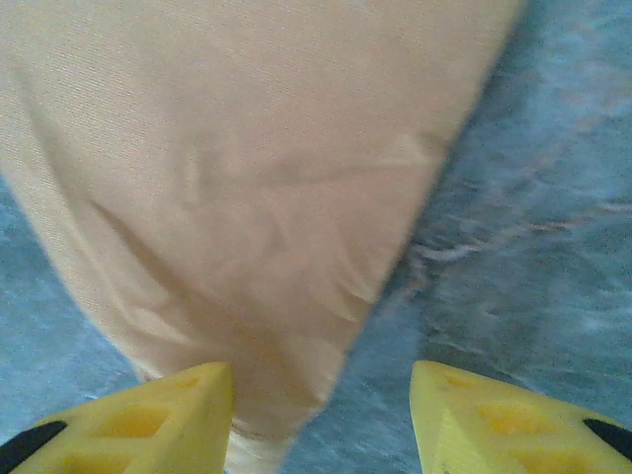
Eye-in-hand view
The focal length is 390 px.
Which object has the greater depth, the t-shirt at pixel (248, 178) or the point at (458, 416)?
Looks like the t-shirt at pixel (248, 178).

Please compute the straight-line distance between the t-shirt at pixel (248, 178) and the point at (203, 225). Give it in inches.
~0.8 inches

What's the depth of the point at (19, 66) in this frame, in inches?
Its depth is about 4.0 inches.

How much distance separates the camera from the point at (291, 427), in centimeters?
It's 11.9 centimeters away.

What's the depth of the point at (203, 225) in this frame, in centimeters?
Maybe 10.2 centimeters.

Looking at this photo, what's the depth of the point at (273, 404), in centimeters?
The depth is 11.5 centimeters.

